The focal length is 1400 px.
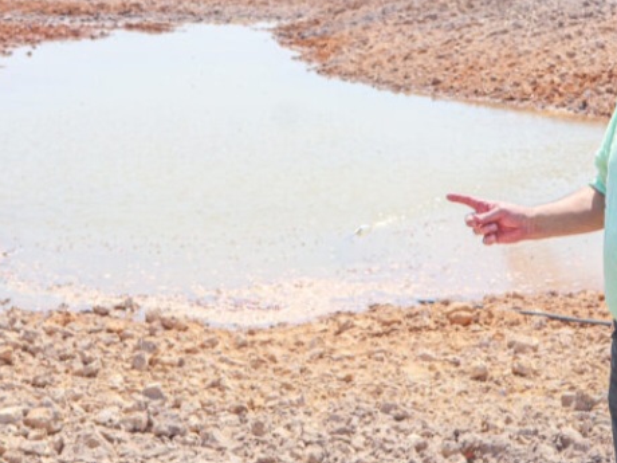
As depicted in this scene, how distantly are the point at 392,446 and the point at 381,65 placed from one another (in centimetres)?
1189

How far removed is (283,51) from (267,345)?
38.9 feet

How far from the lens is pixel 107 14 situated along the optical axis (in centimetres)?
2146

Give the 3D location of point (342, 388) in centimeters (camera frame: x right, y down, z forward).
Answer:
(15, 69, 616)

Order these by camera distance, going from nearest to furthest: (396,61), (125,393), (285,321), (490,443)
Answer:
1. (490,443)
2. (125,393)
3. (285,321)
4. (396,61)

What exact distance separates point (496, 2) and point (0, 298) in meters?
11.9

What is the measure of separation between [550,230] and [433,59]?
13.3 m

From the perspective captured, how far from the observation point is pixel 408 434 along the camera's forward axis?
17.7ft

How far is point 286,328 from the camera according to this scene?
25.5ft

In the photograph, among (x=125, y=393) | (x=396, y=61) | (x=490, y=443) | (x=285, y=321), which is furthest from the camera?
(x=396, y=61)

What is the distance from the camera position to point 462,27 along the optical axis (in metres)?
18.0

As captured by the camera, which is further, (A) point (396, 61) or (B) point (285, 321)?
(A) point (396, 61)

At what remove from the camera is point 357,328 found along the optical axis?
297 inches

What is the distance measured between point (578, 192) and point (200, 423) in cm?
248

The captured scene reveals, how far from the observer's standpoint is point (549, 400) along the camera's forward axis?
5735 mm

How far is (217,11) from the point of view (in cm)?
2209

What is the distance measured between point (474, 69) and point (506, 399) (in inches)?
413

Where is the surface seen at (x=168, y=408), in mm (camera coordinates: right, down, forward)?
(-574, 724, 5777)

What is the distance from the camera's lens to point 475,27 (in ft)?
58.4

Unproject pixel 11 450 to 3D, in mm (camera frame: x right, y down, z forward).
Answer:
(-1091, 802, 5192)

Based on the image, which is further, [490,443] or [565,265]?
[565,265]

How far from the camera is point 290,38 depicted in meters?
19.7
